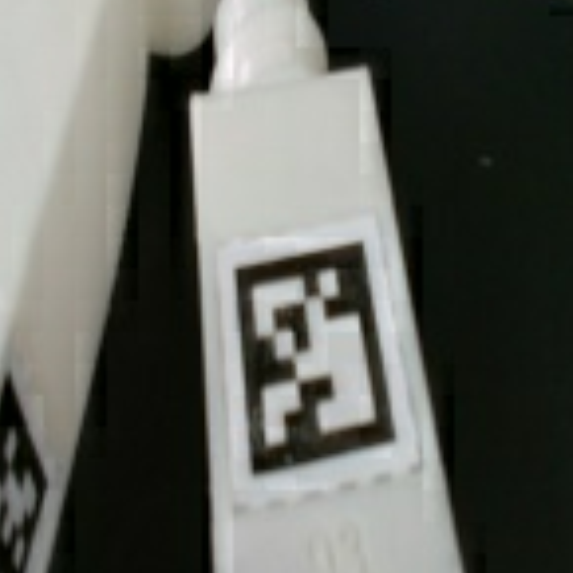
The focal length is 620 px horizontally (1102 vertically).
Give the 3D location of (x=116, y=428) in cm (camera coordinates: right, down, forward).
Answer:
(-3.1, 1.5, 11.6)

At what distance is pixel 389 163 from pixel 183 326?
2.00 inches

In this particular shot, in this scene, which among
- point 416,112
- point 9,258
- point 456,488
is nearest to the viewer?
point 9,258

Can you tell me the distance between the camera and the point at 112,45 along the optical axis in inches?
4.57

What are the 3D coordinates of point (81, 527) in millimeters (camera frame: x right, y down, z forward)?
(-36, 24, 109)

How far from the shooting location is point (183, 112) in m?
0.14

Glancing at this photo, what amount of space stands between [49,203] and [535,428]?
0.293 feet

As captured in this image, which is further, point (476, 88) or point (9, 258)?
point (476, 88)

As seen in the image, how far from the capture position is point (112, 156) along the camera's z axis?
0.395ft

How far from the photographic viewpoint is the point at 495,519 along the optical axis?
0.11 metres

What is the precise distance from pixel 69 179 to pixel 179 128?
4.3 cm

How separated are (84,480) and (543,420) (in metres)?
0.09

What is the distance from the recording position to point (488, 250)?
133 millimetres

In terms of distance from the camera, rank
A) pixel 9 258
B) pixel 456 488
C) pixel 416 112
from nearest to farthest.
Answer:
pixel 9 258
pixel 456 488
pixel 416 112

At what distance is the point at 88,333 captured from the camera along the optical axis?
0.378ft

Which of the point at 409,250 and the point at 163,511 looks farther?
the point at 409,250

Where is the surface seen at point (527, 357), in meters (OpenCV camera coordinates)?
(0.048, 0.008, 0.124)

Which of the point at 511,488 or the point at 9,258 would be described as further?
the point at 511,488

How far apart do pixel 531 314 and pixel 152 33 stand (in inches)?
3.39

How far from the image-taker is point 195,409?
118 mm

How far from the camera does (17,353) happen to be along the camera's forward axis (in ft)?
0.30

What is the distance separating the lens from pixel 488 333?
0.12 m
